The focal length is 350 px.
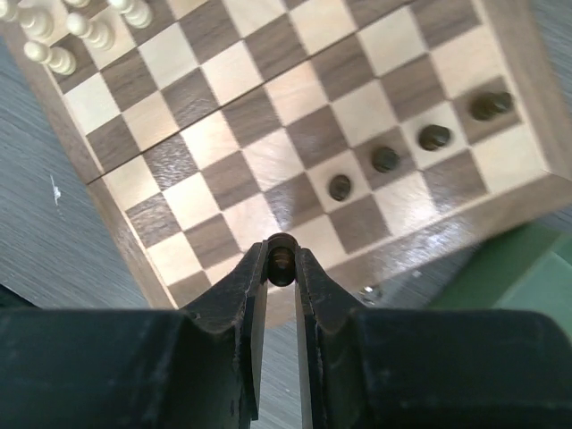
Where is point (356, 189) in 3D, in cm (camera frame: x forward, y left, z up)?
(21.3, -4.2, 1.5)

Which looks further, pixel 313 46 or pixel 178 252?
pixel 178 252

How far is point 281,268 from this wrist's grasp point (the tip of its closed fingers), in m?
0.010

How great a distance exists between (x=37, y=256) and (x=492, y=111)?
0.338m

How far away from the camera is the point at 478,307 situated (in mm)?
190

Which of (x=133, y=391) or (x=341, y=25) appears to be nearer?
(x=133, y=391)

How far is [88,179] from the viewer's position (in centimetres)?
23.6

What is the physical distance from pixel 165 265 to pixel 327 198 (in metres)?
0.119

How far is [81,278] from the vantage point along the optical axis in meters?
0.280

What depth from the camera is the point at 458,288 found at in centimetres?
22.6

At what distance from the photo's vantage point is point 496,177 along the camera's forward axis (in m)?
0.201

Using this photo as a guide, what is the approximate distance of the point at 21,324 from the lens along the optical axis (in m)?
0.033

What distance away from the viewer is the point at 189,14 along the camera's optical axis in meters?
0.209

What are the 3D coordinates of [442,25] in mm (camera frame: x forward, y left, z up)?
(191, -86, 104)

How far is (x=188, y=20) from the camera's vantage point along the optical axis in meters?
0.209

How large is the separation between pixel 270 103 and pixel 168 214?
0.324 ft

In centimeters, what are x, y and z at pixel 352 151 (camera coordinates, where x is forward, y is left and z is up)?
(20.9, -3.9, 3.7)

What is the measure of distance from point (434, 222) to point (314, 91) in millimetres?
106

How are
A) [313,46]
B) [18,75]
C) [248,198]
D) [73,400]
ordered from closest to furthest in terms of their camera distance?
[73,400]
[313,46]
[248,198]
[18,75]

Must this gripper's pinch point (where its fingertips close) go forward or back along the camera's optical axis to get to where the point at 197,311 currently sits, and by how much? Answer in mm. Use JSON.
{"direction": "back", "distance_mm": 71}

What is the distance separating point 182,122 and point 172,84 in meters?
0.024

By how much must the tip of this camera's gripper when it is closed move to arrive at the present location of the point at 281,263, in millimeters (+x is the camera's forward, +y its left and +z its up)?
(-9, -1, -2)

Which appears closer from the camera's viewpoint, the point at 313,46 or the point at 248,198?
the point at 313,46

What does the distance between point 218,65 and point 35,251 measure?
0.215m

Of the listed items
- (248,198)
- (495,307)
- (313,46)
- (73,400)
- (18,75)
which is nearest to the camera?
(73,400)

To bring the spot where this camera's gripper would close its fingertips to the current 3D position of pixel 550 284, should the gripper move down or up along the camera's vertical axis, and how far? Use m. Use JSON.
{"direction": "down", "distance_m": 0.029}

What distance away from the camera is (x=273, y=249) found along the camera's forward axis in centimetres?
14.7
